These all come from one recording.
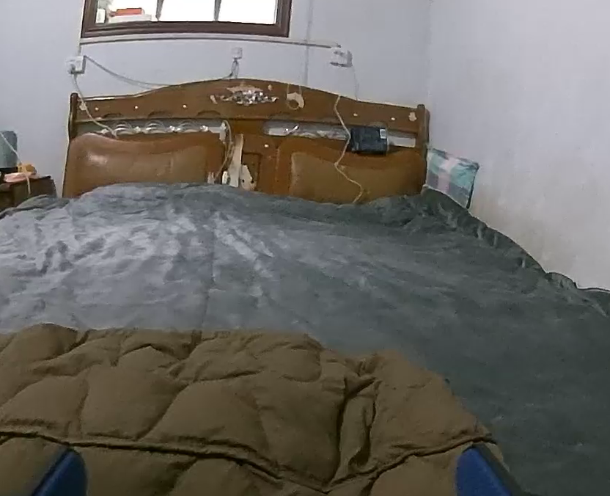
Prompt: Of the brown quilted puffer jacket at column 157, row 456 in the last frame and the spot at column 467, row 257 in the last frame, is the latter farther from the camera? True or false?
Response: True.

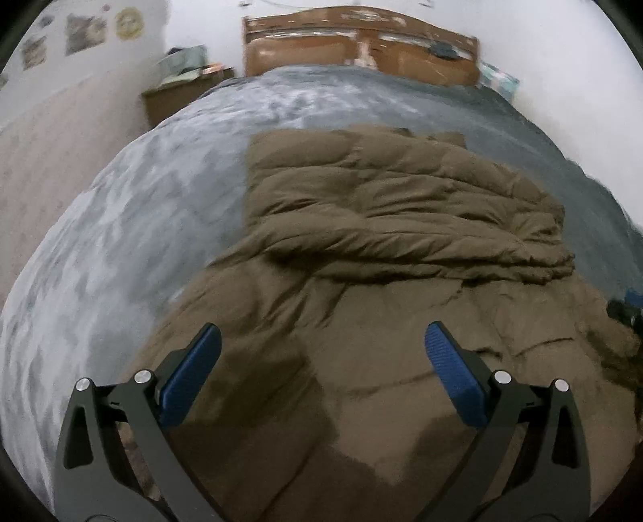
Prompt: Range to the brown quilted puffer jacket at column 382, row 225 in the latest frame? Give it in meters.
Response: 0.20 m.

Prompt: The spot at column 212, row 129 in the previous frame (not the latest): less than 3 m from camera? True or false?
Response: True.

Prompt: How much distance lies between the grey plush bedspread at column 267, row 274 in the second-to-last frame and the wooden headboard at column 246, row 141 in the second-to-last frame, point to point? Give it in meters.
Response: 1.34 m.

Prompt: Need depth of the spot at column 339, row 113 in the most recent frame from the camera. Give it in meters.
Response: 0.63 m.

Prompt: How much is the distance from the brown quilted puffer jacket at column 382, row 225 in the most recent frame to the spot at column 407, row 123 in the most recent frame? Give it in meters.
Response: 0.58 m.

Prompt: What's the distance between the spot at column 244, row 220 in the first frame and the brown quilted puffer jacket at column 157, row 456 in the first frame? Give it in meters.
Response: 1.35 m.

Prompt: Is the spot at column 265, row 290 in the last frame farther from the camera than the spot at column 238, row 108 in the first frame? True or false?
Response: False.

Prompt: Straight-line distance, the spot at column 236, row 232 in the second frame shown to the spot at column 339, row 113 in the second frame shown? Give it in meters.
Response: 0.55 m.

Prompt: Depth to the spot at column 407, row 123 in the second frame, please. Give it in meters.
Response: 0.61 m.

